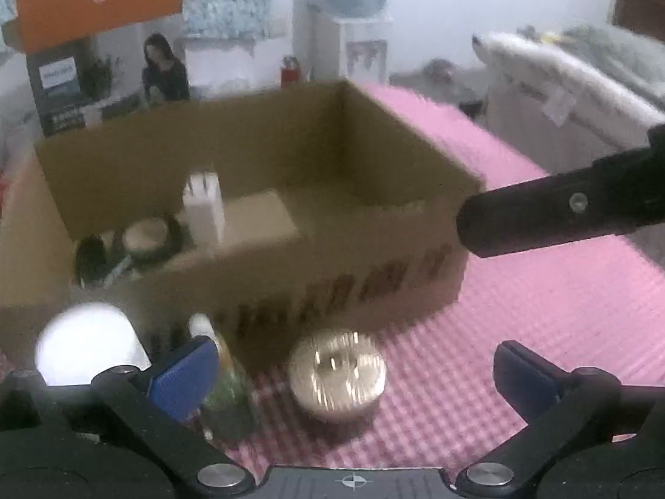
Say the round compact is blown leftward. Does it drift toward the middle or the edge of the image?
The edge
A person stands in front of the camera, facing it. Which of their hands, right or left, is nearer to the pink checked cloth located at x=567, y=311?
Left
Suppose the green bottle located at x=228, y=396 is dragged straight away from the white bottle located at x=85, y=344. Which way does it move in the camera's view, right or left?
Right
